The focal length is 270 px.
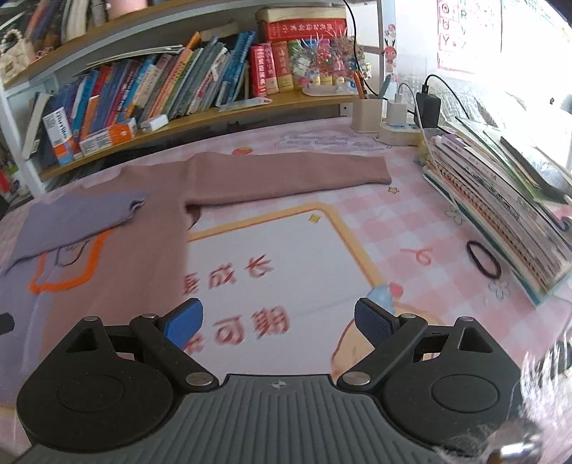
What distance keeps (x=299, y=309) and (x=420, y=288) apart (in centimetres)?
11.5

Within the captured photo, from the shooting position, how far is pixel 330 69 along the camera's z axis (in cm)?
52.7

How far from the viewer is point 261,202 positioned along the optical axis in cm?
33.9

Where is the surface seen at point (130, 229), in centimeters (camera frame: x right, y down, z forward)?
(-19.4, -1.1, 31.6)

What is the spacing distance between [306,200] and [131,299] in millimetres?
235

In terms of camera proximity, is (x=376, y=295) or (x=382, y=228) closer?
(x=376, y=295)

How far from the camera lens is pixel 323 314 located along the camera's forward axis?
0.702 ft

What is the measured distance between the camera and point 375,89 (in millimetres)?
587

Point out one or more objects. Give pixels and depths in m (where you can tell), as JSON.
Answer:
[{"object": "black hair tie", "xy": [483, 261]}, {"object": "pink sleeve", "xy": [286, 175], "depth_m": 0.368}]

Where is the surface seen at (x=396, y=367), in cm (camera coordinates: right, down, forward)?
(3.2, 3.5, 6.1)

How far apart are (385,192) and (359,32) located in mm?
516

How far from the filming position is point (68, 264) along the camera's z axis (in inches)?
10.98

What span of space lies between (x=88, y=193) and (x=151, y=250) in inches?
10.88

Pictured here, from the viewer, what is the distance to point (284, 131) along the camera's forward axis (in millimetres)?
516

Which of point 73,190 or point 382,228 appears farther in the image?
point 73,190

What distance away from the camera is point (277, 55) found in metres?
0.563

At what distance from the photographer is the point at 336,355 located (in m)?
0.186

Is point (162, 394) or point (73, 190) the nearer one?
point (162, 394)
